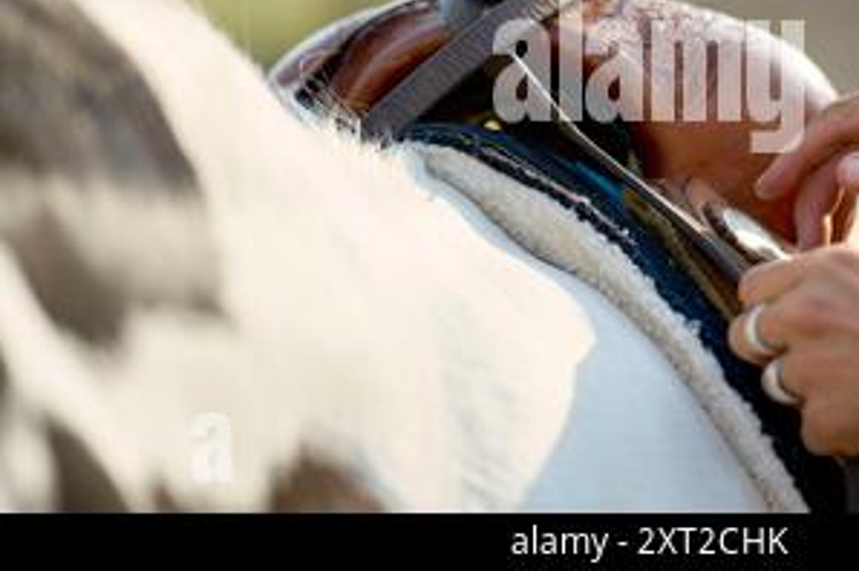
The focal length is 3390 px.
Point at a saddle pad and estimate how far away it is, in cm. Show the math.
Location: (624, 292)
Opposite edges: (404, 142), (805, 500)
Size in the image = √((805 - 404)² + (500 - 142)²) = 538 px
Physical size ≈ 25.0 cm
Distance = focal length · physical size / size in the image = 3390 · 25.0 / 538 = 157.5 cm
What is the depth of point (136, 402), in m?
1.322
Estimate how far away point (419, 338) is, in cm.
143.8
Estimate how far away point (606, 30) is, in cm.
167.0
